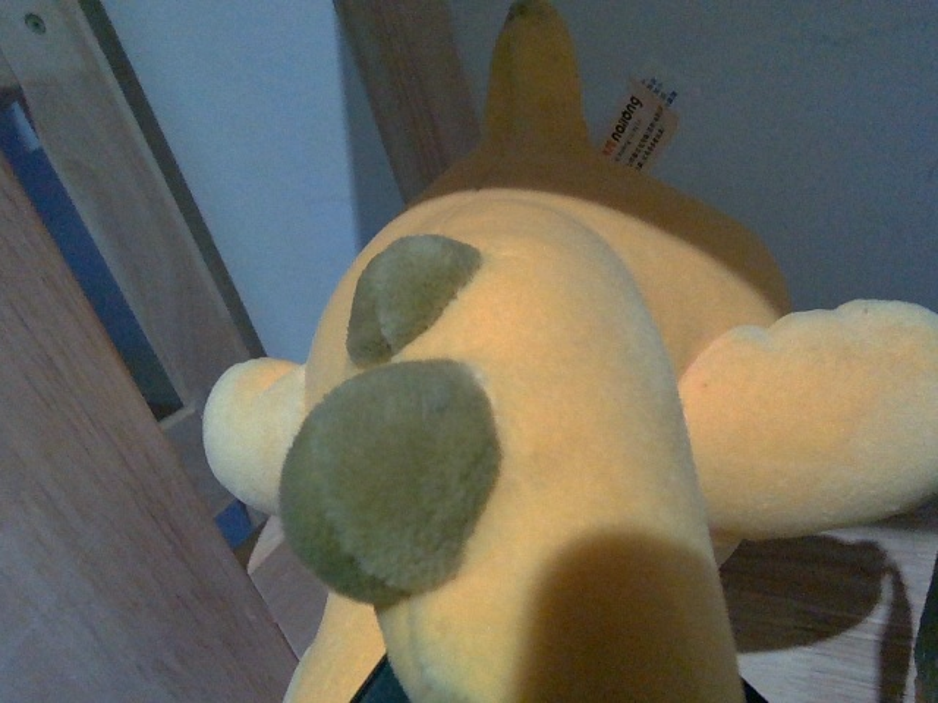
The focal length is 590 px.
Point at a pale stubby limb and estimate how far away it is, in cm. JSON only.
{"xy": [821, 410], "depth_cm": 10.4}
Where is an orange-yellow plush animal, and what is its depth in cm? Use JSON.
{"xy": [586, 366], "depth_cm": 6.8}
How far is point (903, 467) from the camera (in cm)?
10.2
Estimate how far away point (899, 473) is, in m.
0.103
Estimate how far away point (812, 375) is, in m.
0.106
